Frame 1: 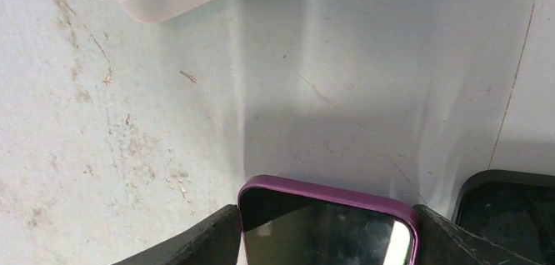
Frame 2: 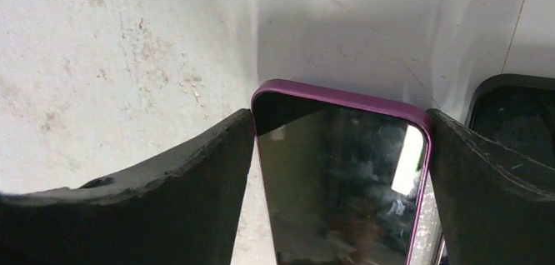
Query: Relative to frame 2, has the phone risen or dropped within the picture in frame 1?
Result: Dropped
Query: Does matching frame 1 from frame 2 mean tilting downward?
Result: No
